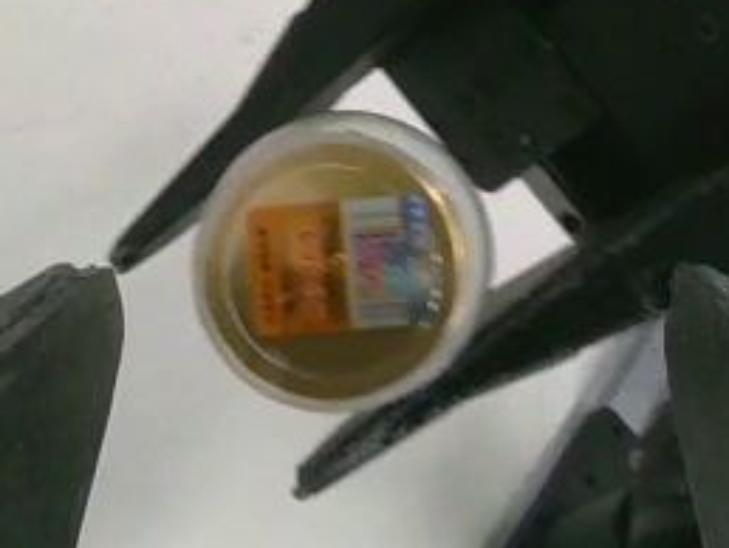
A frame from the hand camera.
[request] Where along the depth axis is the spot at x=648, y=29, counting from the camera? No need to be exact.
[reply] approx. 19 centimetres
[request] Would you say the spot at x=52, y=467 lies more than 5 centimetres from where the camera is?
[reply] yes
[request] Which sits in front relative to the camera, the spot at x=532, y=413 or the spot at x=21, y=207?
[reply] the spot at x=21, y=207
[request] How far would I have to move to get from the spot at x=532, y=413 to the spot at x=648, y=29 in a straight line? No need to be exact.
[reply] approx. 40 centimetres
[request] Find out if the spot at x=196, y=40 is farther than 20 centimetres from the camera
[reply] yes
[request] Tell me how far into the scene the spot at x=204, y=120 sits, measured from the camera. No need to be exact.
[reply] approx. 53 centimetres
